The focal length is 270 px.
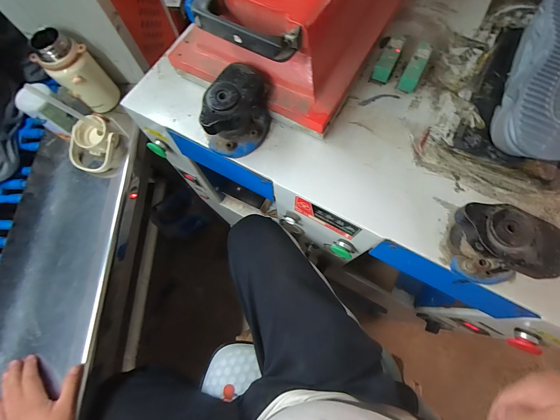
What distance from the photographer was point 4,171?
623 millimetres

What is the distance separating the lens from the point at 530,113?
332mm

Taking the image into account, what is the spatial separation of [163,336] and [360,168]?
1.087 meters

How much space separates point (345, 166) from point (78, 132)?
56.0 centimetres

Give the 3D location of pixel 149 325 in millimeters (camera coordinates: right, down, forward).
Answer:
(-546, 483, 1123)

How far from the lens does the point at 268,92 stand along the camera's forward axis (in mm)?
410

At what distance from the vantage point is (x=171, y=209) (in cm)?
108.9

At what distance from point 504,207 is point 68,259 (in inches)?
28.92

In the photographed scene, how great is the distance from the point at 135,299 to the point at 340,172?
3.847 ft

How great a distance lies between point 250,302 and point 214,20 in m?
0.438

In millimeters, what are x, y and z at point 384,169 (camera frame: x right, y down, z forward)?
(161, -63, 416)

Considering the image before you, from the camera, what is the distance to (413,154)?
415 mm

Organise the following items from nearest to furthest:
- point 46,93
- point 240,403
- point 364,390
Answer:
point 364,390
point 240,403
point 46,93

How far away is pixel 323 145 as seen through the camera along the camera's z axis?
425 mm

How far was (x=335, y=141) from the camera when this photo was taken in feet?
1.400

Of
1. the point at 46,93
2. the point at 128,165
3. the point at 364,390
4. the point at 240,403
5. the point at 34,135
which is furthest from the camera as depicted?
the point at 34,135

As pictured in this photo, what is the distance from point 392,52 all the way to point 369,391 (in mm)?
519

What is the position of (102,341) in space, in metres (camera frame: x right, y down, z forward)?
(-0.473, 0.350, 0.714)

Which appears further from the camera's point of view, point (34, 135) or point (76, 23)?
point (34, 135)

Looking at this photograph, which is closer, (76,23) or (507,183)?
(507,183)

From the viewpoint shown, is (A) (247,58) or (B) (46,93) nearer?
(A) (247,58)

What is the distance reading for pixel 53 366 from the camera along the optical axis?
47.6 cm

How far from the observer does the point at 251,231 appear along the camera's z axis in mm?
540
